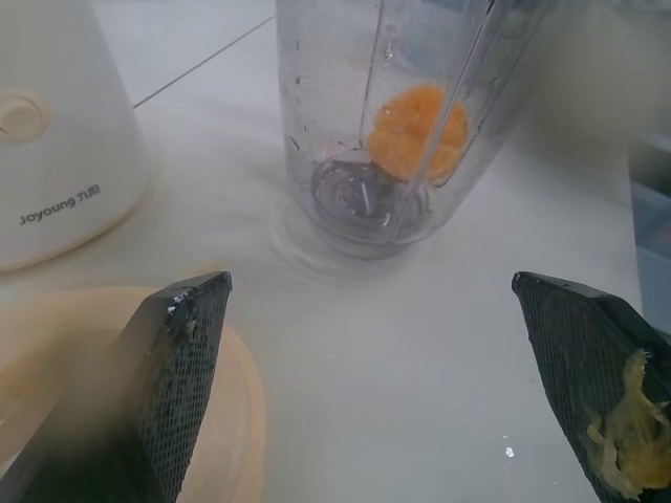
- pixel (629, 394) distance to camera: 6 centimetres
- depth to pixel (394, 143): 17 centimetres
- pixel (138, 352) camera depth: 6 centimetres
